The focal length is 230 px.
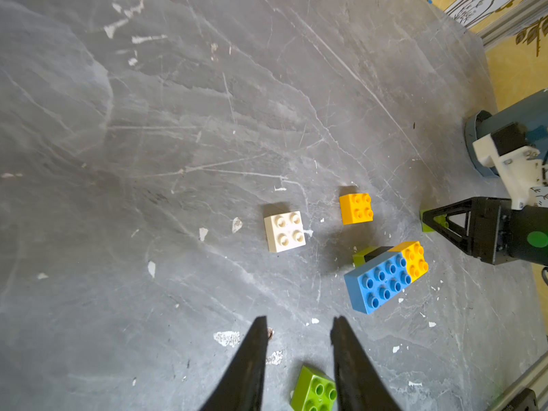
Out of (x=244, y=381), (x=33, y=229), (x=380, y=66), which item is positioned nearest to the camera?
(x=244, y=381)

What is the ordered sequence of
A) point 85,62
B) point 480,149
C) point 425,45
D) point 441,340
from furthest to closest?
point 425,45
point 441,340
point 480,149
point 85,62

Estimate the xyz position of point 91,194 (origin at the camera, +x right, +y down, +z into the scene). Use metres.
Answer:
(-0.130, -0.008, 0.179)

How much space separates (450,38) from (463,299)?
0.509m

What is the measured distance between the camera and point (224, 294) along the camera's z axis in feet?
0.669

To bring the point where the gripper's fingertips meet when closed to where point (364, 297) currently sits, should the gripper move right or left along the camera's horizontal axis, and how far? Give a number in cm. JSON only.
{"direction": "right", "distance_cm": 6.9}

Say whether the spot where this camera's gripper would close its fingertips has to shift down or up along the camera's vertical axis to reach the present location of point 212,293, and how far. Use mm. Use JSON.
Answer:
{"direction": "down", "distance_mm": 21}

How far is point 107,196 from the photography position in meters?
0.182

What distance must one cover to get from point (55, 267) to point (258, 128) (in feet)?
0.605

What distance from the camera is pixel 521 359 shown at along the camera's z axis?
1.270ft

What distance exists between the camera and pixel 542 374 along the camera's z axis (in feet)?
1.323

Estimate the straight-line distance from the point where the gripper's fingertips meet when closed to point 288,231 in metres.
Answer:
0.122

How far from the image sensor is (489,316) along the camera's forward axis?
36.3 cm

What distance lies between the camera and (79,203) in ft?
0.576

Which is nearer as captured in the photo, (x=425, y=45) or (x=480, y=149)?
(x=480, y=149)

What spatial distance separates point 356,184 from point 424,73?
287mm

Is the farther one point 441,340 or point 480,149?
point 441,340

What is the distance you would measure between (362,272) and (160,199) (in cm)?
18.1

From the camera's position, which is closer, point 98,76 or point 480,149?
point 98,76

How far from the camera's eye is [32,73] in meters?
0.176

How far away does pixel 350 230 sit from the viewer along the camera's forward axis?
26.9 cm

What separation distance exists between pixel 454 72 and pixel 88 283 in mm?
656

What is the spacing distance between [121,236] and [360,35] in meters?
0.392

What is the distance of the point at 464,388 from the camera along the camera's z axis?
31.0cm

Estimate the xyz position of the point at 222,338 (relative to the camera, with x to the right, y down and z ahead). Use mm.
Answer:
(-41, 104, 199)

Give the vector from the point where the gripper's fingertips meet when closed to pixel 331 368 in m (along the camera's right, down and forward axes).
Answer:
(0.050, 0.108, 0.137)

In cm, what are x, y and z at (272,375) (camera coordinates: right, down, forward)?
(0.0, 14.3, 21.0)
